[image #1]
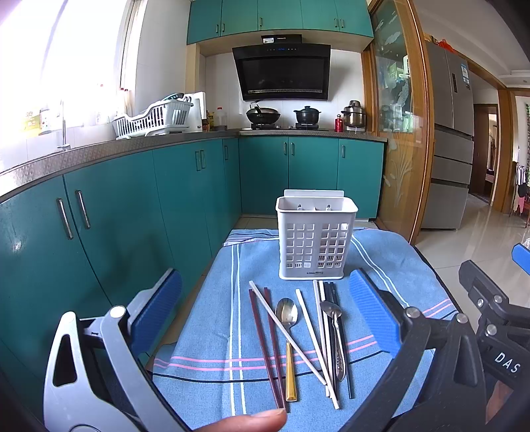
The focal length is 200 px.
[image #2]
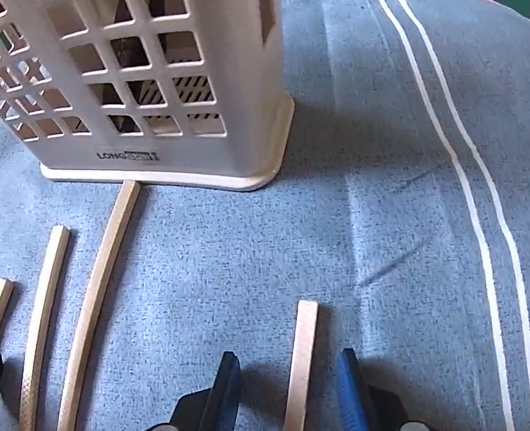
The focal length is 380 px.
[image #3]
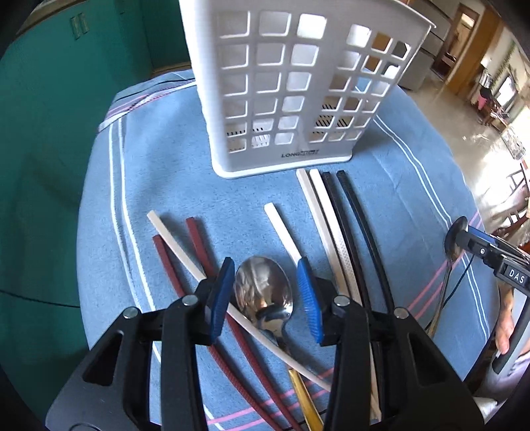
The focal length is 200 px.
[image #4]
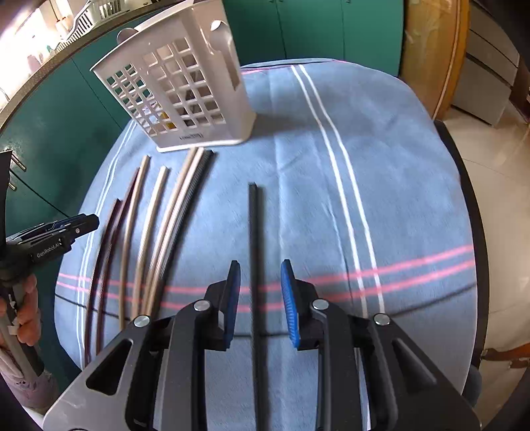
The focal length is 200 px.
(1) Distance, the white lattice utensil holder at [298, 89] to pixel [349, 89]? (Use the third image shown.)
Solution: The segment joining the white lattice utensil holder at [298, 89] and pixel [349, 89] has a length of 0.04 m.
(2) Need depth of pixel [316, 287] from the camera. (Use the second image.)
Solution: Seen from the camera, pixel [316, 287] lies at a depth of 0.14 m.
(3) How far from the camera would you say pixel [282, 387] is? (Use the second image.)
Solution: Pixel [282, 387] has a depth from the camera of 0.12 m.
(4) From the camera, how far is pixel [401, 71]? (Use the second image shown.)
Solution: Looking through the camera, pixel [401, 71] is about 0.19 m away.
